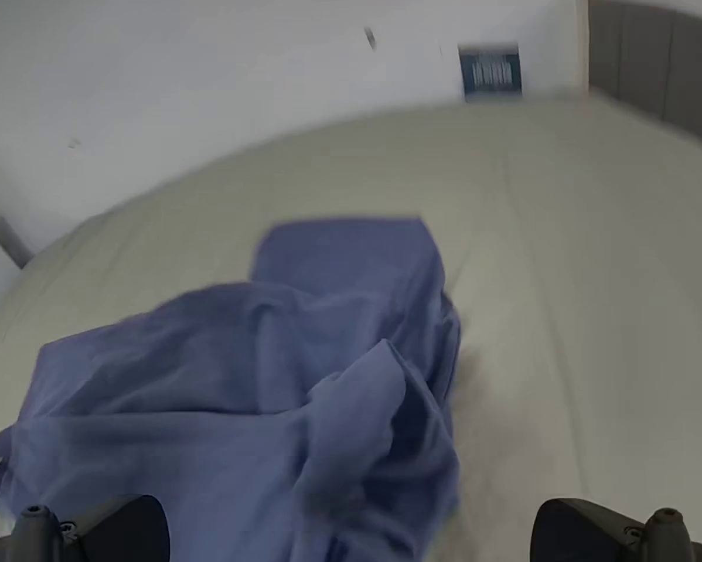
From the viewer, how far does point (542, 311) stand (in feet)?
0.83

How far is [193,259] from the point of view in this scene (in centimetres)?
44.6

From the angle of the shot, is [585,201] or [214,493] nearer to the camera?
[214,493]

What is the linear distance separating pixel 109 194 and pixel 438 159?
1.10 m

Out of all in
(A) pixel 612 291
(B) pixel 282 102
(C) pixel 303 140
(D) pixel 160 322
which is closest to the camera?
(A) pixel 612 291

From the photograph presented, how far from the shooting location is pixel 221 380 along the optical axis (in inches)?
10.23

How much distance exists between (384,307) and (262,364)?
0.358ft

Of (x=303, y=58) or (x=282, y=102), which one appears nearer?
(x=303, y=58)

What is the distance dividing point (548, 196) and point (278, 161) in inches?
20.19

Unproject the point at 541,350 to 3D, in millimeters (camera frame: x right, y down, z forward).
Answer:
(148, 49, 228)

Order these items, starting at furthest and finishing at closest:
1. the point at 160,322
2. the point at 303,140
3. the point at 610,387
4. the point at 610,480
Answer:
the point at 303,140, the point at 160,322, the point at 610,387, the point at 610,480

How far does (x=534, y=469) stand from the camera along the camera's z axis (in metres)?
0.17

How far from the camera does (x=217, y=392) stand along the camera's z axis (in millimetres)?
252

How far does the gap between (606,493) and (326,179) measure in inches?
20.59

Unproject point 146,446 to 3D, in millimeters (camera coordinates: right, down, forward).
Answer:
(-179, 135, 226)

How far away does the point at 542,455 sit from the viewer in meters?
0.17

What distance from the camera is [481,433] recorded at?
0.20m

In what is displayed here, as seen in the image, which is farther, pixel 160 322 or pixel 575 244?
pixel 160 322

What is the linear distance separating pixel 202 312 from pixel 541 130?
628mm

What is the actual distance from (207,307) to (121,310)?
0.660 feet

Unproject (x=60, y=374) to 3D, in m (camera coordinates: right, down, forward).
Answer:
(-0.396, 0.104, 0.325)

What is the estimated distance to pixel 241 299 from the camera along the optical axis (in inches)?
12.19

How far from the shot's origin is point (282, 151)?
72.3 cm
